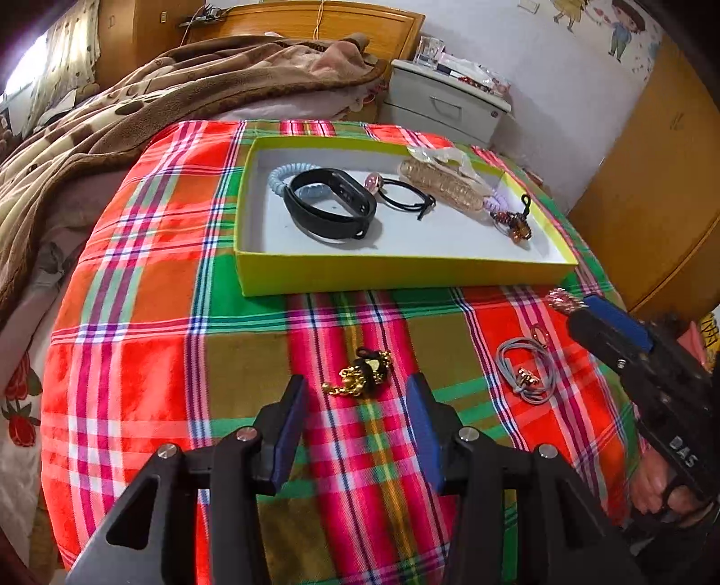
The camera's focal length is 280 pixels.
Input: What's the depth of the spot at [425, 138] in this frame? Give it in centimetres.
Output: 33.2 centimetres
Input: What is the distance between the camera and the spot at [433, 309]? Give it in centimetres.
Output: 16.8 centimetres
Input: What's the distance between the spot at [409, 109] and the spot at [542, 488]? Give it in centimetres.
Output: 98.4 centimetres
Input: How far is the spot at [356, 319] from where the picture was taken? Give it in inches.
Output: 6.0 inches
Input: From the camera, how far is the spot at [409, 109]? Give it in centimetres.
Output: 72.4 centimetres
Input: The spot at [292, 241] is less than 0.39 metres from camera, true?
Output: Yes
